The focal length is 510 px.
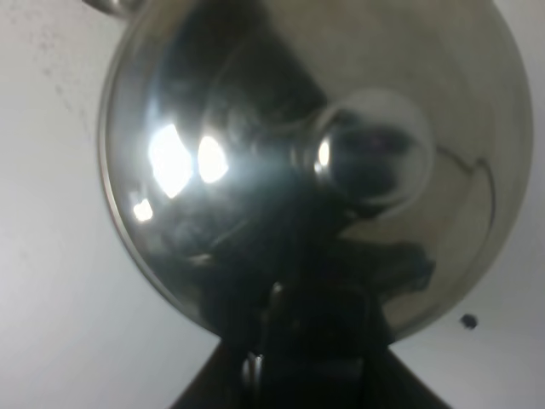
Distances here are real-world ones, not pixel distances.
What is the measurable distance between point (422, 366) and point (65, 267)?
17.3cm

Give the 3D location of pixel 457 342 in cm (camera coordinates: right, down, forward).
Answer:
(9.0, 6.5, 25.0)

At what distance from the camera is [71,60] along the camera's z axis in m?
0.23

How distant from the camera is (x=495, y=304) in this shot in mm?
253

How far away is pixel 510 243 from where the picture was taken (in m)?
0.25

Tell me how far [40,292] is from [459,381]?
0.655 ft

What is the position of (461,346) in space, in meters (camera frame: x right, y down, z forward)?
(0.093, 0.067, 0.251)

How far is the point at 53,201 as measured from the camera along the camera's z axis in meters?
0.23

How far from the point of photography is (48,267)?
23.0cm

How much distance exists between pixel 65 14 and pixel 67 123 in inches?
1.91

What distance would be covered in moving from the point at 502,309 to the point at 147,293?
0.17 metres

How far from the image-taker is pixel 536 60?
256 millimetres

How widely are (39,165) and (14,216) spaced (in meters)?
0.03

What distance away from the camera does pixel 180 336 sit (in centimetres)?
23.5

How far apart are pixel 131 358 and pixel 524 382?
0.19 metres

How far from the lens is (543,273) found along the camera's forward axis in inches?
10.07

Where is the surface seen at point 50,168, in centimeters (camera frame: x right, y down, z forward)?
(-9.8, -1.8, 23.0)

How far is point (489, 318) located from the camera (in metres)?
0.25
